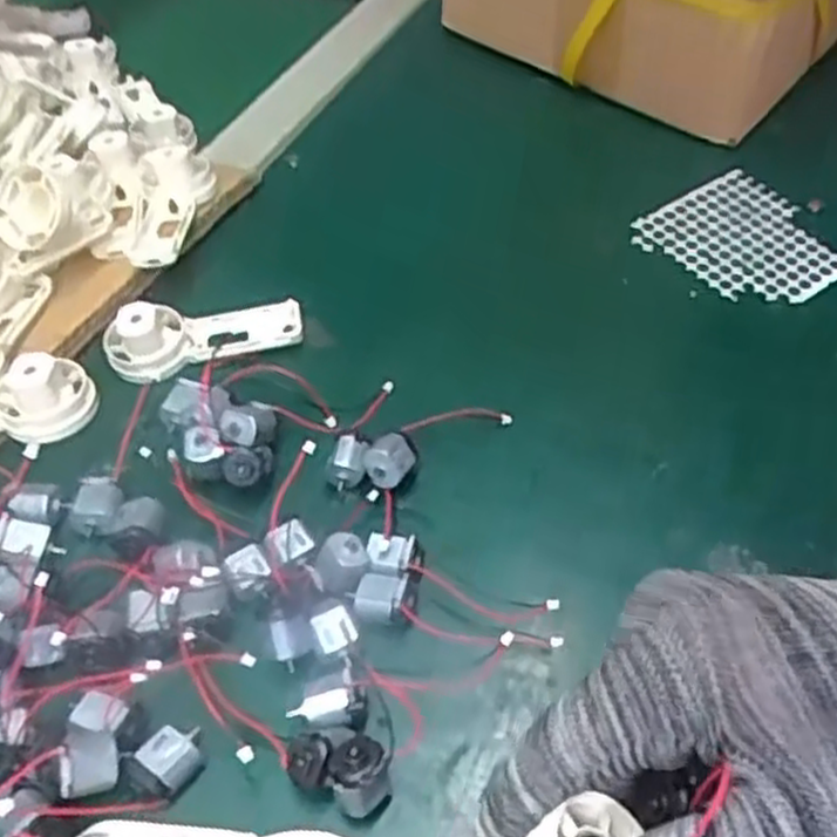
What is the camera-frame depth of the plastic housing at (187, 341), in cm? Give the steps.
Opposite edges: (102, 344), (302, 339)
Actual span across the view ≈ 10.0 cm
Apparent span = sqrt((302 - 102)^2 + (344 - 339)^2) = 200 px
Focal length ≈ 910 px
Distance = focal length * actual span / apparent span = 910 * 10.0 / 200 = 45.5 cm
